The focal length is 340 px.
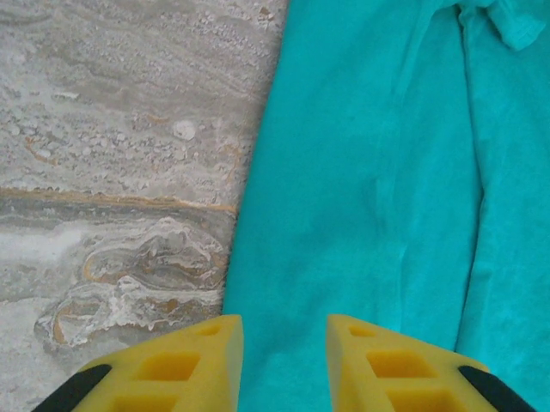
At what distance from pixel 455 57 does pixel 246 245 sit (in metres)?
0.189

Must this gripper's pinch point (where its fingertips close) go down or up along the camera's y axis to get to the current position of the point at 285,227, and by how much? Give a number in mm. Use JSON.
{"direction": "up", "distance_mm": 24}

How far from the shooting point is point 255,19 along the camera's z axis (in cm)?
18.7

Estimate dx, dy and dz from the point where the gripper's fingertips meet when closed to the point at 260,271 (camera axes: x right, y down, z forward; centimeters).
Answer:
(-1.0, -0.4, 6.9)

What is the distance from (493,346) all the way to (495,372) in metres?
0.015

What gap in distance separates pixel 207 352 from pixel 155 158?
115 millimetres

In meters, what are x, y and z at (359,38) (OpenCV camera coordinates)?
(0.048, -0.100, 0.198)

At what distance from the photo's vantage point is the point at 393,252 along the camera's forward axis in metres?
0.185

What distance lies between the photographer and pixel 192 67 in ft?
0.565

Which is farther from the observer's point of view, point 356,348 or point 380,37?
point 380,37

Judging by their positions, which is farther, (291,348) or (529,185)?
(529,185)

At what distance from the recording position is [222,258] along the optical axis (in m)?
0.164

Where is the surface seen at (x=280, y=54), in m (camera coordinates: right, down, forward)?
(0.001, -0.084, 0.185)

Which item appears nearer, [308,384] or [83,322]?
[83,322]

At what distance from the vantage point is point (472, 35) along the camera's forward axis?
0.749ft

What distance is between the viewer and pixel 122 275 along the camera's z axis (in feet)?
0.490

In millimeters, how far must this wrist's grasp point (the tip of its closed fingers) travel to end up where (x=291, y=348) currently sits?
79

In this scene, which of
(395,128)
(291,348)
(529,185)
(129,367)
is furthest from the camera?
(529,185)

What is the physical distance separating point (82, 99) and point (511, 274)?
0.262 meters

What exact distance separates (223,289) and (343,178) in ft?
0.277

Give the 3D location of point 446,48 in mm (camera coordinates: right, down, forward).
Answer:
(112, -106, 223)

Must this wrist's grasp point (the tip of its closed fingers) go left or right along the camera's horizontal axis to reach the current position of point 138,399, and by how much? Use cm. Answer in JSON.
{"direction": "left", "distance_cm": 2.6}

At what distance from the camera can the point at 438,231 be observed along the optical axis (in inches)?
7.76

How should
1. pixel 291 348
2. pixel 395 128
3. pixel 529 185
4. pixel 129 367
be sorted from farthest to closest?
pixel 529 185, pixel 395 128, pixel 291 348, pixel 129 367

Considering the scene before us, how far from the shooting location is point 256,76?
0.599ft

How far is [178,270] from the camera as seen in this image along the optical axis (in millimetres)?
157

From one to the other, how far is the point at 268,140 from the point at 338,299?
0.292 ft
